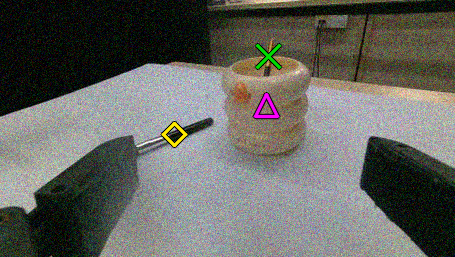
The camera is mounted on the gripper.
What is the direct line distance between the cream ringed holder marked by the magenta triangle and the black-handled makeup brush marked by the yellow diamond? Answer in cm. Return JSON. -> {"answer_cm": 15.0}
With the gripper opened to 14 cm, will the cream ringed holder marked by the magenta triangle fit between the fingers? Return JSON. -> {"answer": true}
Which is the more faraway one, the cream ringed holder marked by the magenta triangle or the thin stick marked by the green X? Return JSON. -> {"answer": "thin stick"}
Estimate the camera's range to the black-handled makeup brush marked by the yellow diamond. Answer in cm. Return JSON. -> {"answer_cm": 33.3}
